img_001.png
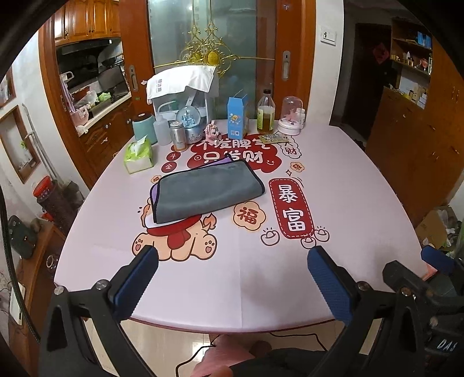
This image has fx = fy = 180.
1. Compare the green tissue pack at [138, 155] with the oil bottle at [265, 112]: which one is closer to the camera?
The green tissue pack
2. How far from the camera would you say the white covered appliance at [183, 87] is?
0.592 m
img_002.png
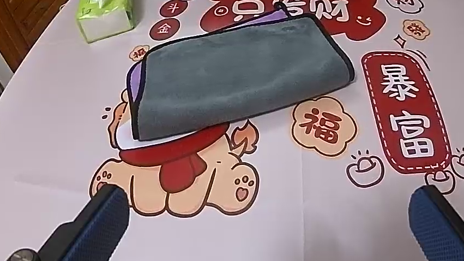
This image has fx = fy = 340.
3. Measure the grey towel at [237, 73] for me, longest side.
0.308 m
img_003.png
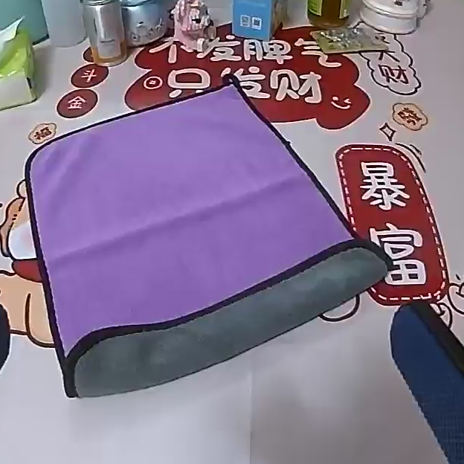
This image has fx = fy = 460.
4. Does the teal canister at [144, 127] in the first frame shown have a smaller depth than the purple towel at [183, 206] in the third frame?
Nope
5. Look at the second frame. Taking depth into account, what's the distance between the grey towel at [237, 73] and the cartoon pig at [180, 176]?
0.167 m
